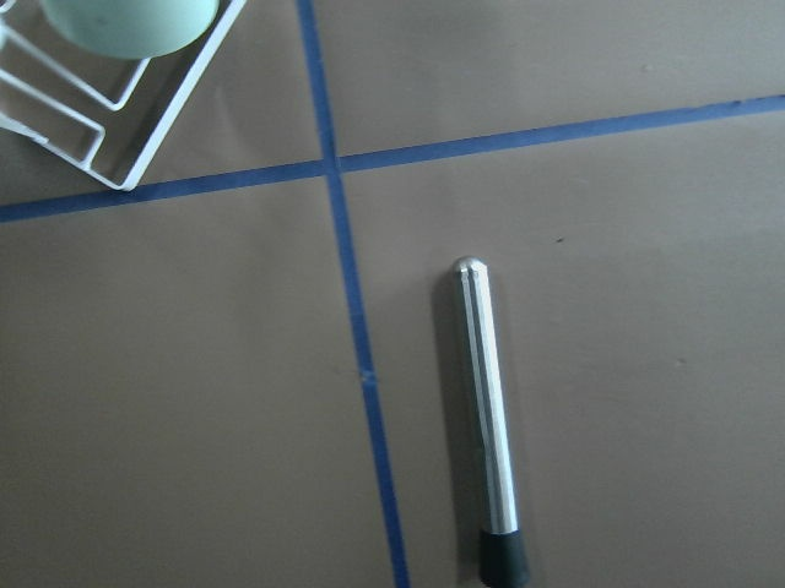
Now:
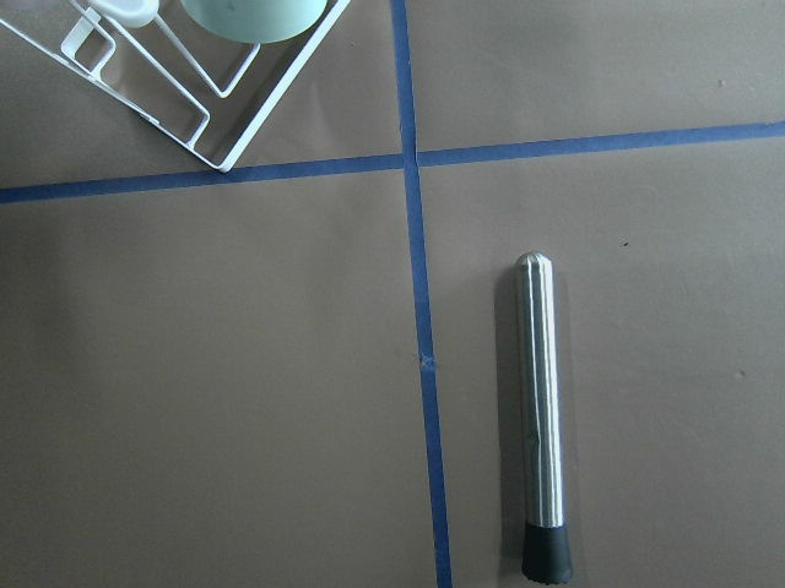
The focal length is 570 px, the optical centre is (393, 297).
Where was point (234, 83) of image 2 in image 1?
[128, 95]
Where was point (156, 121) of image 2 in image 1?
[43, 142]
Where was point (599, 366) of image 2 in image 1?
[541, 366]
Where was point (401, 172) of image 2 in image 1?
[323, 179]
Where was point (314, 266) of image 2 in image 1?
[238, 287]
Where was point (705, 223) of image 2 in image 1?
[638, 213]
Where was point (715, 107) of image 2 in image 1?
[641, 92]
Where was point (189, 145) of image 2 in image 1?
[84, 164]
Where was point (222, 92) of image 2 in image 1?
[115, 105]
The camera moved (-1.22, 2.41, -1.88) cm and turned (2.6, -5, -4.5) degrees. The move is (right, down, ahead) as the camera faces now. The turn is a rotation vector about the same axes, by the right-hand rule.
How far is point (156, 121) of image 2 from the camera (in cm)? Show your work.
In image 1: (43, 142)
Lens distortion: small
Without the rotation = (43, 142) rotated by (-2.6, 5, 4.5) degrees = (123, 152)
Disparity in x = 123 - 156 = -33 px
Pixels from centre = 123 - 393 = -270 px
Depth = (focal length · move right - pixels from centre · move ahead) / disparity = (570 · (-1.22) - (-270) · (-1.88)) / (-33) = (-695.4 - 507.6) / (-33) = -1203 / (-33) = 36.5 cm
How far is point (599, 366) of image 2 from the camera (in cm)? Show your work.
In image 1: (541, 366)
Lens distortion: small
Without the rotation = (541, 366) rotated by (-2.6, 5, 4.5) degrees = (590, 408)
Disparity in y = 408 - 366 = 42 px
Pixels from centre = 408 - 297 = 111 px
Depth = (focal length · move down - pixels from centre · move ahead) / disparity = (570 · 2.41 - 111 · (-1.88)) / 42 = (1373.7 - (-208.68)) / 42 = 1582.38 / 42 = 37.7 cm
